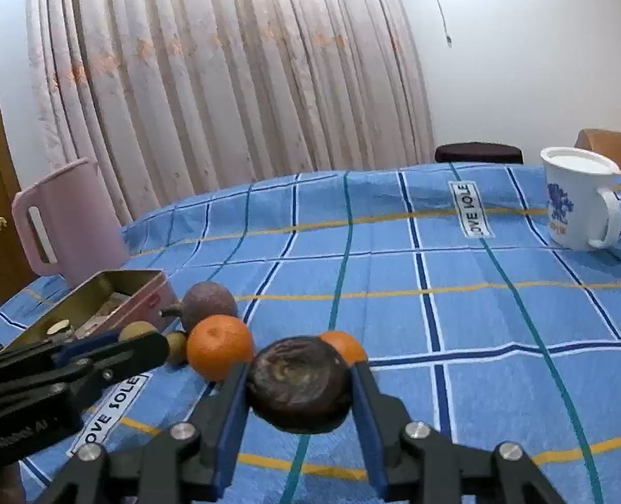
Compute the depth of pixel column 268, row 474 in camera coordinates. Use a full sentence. The camera is separated from pixel column 268, row 474 by 5.2in.
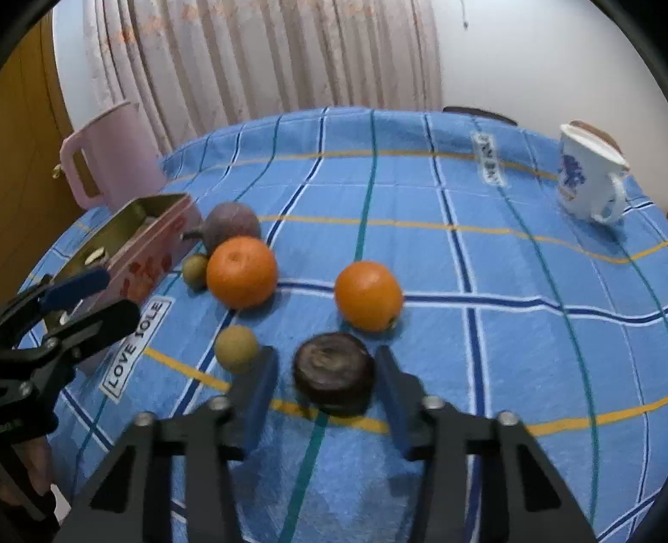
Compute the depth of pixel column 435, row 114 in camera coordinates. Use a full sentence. The camera is separated from pixel column 435, row 114 by 12.1in.
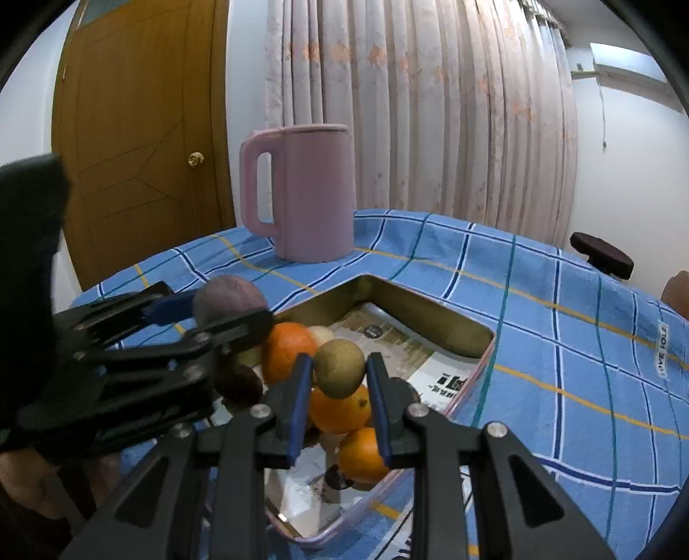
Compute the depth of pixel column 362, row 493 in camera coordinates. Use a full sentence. The camera is separated from pixel column 362, row 493 by 4.9in.
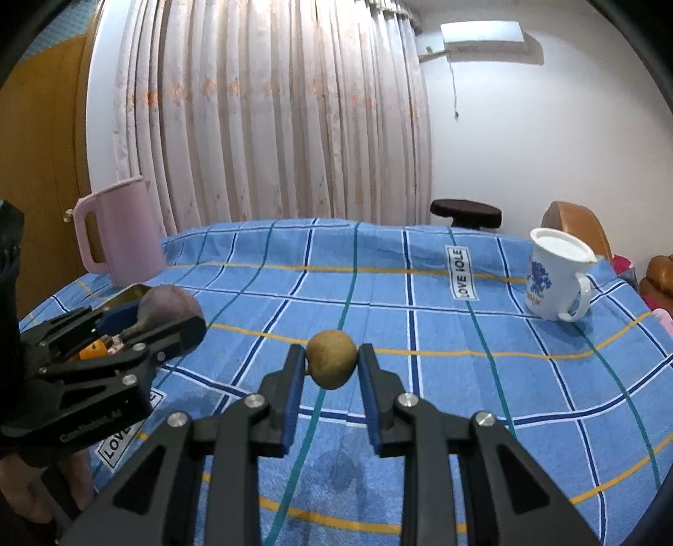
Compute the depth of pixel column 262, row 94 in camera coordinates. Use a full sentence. The camera is separated from pixel column 262, row 94 by 40.1in.
